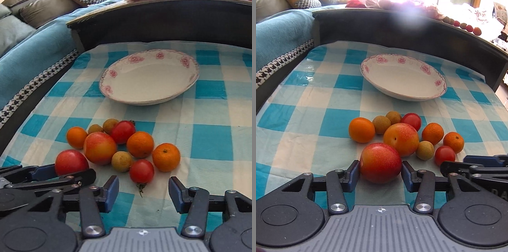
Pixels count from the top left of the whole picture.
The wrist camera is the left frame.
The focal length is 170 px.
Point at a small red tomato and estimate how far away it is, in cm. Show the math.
Position in the image: (141, 171)
Opposite edges: (131, 165), (150, 182)
Span in the image = √((150 - 131)² + (182 - 165)²) = 25 px
Physical span ≈ 2.9 cm
Distance from the camera = focal length · physical span / span in the image = 170 · 2.9 / 25 = 19.7 cm
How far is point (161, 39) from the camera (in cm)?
34.9
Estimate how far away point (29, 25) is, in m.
0.786
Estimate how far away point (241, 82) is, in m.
0.267
